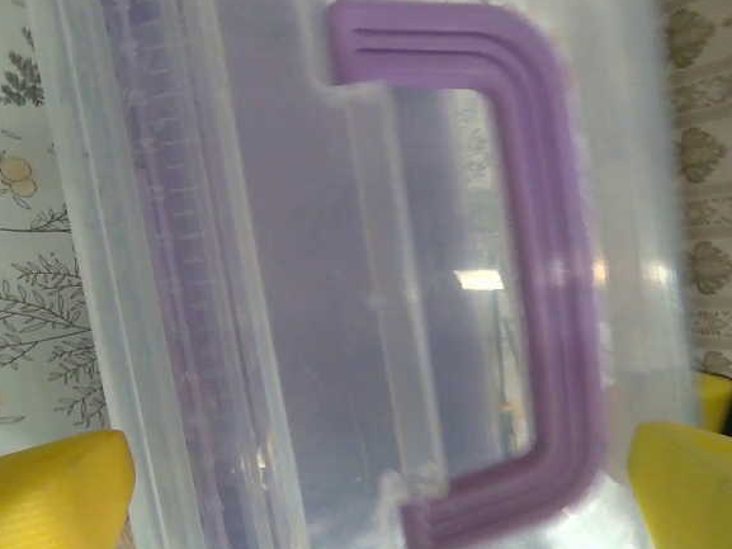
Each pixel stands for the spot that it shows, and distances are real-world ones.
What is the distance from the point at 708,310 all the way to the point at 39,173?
702mm

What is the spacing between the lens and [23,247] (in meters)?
0.201

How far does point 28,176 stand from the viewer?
203mm

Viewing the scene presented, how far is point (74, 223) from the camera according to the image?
0.695ft

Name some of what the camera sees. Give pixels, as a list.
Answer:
- lid (292, 282)

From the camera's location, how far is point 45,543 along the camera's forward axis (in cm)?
7.3

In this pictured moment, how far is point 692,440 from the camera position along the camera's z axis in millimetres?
81

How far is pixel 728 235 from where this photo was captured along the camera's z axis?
58.0 cm

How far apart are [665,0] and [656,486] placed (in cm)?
70.4

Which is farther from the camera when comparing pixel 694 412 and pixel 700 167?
pixel 700 167

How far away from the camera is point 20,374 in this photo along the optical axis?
0.656 ft

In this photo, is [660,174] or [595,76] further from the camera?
[660,174]

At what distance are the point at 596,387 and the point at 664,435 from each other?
112mm

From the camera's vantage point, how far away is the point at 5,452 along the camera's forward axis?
7.74 inches

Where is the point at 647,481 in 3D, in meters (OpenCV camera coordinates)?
(0.051, 0.037, 0.088)

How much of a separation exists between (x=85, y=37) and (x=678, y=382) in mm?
284

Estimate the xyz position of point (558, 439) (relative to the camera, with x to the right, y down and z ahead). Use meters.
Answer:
(0.076, 0.065, 0.194)

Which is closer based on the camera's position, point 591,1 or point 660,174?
point 591,1
